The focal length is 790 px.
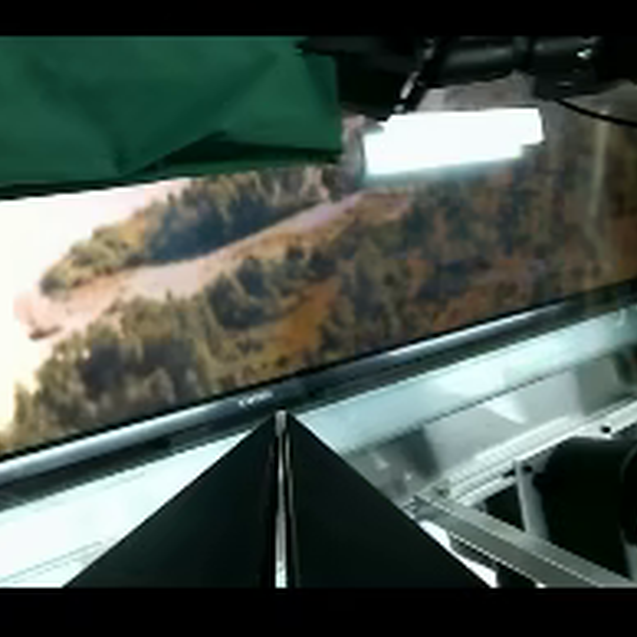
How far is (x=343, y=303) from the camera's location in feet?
2.022

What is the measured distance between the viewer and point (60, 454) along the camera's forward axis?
18.34 inches

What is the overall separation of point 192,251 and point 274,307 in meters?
0.078

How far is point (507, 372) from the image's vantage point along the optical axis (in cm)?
71.4

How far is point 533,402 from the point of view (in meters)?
0.737

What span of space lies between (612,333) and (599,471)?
8.37 inches

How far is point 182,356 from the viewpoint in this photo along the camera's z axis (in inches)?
20.64

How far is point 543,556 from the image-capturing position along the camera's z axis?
1.564 feet

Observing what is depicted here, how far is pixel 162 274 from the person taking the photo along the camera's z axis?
516 millimetres

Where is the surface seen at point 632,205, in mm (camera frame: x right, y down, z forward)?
(340, -123, 876)

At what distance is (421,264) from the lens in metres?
0.673

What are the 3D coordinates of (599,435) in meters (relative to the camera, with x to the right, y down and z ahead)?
(0.267, 0.111, 0.765)

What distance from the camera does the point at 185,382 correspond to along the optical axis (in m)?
0.525

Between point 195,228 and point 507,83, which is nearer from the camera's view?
point 195,228

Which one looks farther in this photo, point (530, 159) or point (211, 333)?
point (530, 159)

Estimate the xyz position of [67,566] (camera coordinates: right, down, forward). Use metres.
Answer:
(-0.145, 0.143, 0.447)

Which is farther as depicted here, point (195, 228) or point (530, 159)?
point (530, 159)

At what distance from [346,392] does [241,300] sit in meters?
0.114

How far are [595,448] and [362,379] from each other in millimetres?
220

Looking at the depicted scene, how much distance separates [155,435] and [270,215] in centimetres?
17.9

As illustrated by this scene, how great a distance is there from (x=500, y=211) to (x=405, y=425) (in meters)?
0.236
